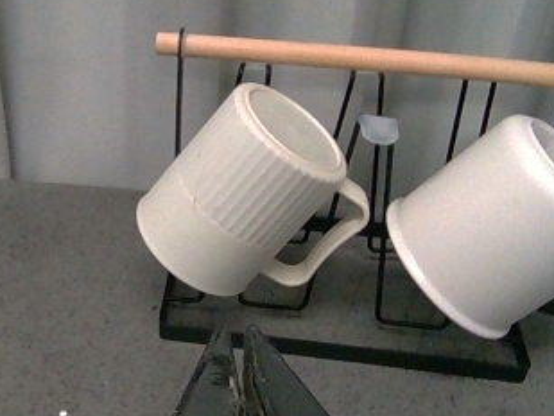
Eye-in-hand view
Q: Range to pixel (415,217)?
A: From the viewpoint of this photo, pixel (415,217) is 39.9 cm away.
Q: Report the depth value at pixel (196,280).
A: The camera is separated from pixel (196,280) by 39.6 cm.
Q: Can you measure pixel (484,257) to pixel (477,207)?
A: From pixel (484,257) to pixel (477,207) it is 2.5 cm.
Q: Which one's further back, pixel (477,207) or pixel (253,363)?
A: Of pixel (477,207) and pixel (253,363), the one farther from the camera is pixel (477,207).
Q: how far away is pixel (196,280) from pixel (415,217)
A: The 3D distance between pixel (415,217) and pixel (196,280) comes to 12.3 cm.
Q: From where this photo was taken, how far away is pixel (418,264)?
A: Relative to the camera, pixel (418,264) sits at a depth of 39.4 cm.
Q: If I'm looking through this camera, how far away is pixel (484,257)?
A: The distance between the lens and pixel (484,257) is 37.8 cm.
